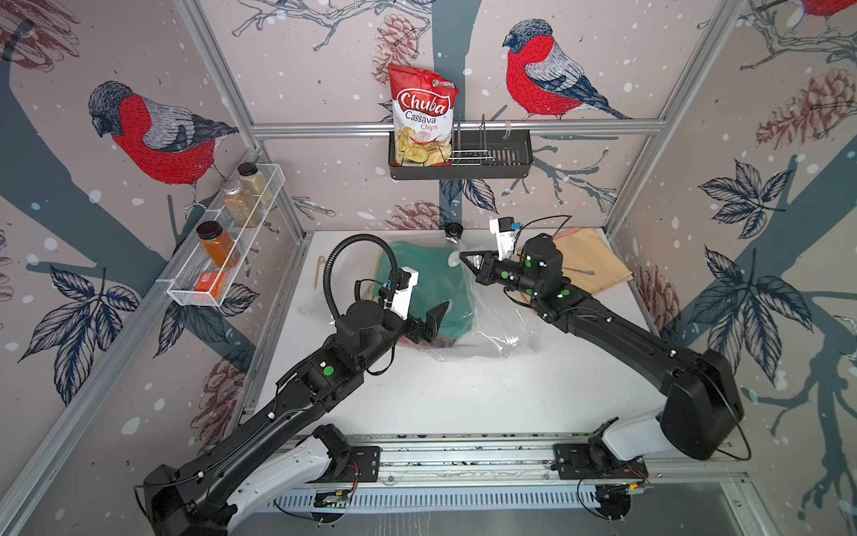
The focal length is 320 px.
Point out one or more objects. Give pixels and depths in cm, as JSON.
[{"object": "clear acrylic spice shelf", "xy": [205, 273], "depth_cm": 69.2}, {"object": "tan spice jar silver lid", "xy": [239, 207], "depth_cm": 76.7}, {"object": "red cassava chips bag", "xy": [422, 99], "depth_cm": 78.6}, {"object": "orange spice jar", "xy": [217, 242], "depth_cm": 67.4}, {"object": "small orange box", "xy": [209, 281], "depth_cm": 68.5}]
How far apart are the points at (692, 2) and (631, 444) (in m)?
0.97
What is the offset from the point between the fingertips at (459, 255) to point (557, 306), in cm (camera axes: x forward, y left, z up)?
-16.9, -16.7, -9.5
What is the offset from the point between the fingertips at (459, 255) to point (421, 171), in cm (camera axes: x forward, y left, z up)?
16.2, 9.8, 23.9
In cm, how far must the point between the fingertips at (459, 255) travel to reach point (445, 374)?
35.1
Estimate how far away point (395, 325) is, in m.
0.59
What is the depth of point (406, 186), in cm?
115.8
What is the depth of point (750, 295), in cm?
71.6
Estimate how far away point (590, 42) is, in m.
0.82
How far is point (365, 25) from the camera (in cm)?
78.8
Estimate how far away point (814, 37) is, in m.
0.58
